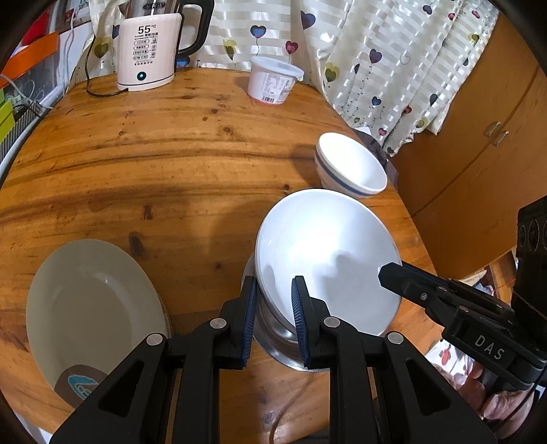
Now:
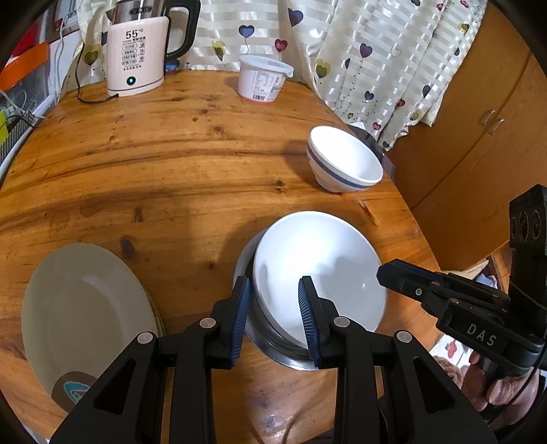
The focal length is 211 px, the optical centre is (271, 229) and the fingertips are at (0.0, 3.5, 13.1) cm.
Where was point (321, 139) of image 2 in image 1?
[329, 146]
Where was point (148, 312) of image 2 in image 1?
[157, 310]
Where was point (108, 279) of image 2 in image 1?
[117, 276]
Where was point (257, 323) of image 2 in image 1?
[263, 323]
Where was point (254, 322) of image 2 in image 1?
[260, 322]
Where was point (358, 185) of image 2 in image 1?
[362, 193]
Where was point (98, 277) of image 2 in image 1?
[107, 273]
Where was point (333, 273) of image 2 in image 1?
[337, 274]
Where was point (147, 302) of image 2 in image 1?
[156, 299]
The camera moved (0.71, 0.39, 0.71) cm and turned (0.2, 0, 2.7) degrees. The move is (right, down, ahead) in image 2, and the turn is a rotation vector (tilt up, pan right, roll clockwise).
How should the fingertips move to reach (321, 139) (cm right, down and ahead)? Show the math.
Match in image 1: (329, 146)
Lens distortion: small
Corrected for the turn = (329, 146) rotated by (-0.2, 0, -2.7) degrees = (325, 144)
Parallax in y = 144 − 139 = 5 px, too small to triangulate
Estimated depth ≈ 26.9 cm
Right of the camera ≈ 6.9 cm
Down from the camera ≈ -12.5 cm
From the fingertips = (right, down, depth) − fingertips = (6.9, -12.5, 26.9) − (0.0, 3.5, 13.1) = (6.9, -16.0, 13.8) cm
Between the fingers? no
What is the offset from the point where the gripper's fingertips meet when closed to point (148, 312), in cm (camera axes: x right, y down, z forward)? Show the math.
Match in image 1: (157, 310)
Lens distortion: too large to triangulate
Estimated depth ≈ 11.9 cm
Right of the camera ≈ -8.6 cm
Down from the camera ≈ 5.8 cm
From the fingertips = (right, down, depth) − fingertips = (-8.6, 5.8, 11.9) − (0.0, 3.5, 13.1) = (-8.6, 2.3, -1.2) cm
Between the fingers? no
